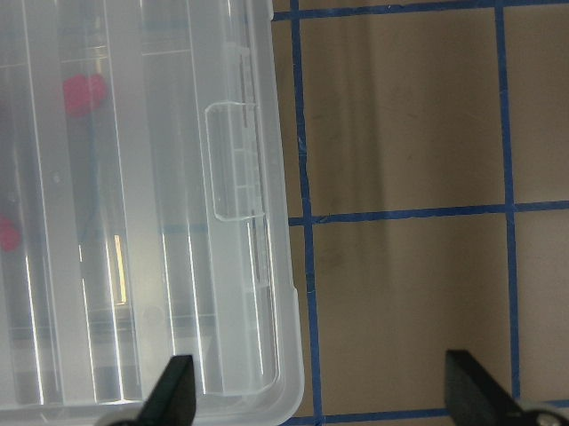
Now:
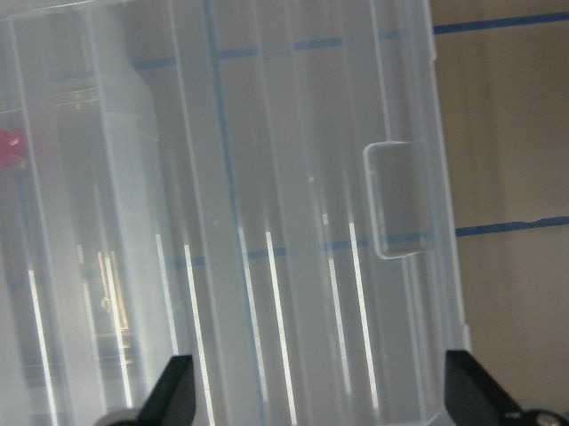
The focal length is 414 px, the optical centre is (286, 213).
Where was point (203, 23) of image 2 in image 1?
out of view
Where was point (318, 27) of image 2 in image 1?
out of view
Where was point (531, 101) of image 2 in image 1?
out of view
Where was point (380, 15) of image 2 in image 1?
out of view
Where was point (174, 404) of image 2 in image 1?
on the gripper
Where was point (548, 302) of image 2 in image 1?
out of view
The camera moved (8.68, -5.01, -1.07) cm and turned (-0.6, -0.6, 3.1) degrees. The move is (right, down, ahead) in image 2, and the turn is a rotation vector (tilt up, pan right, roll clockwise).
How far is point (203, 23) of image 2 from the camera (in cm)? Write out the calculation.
In image 1: out of view, so can't triangulate
Depth by eye ≈ 47.8 cm
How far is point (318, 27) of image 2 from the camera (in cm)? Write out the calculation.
In image 1: out of view, so can't triangulate
Depth by eye ≈ 47.8 cm
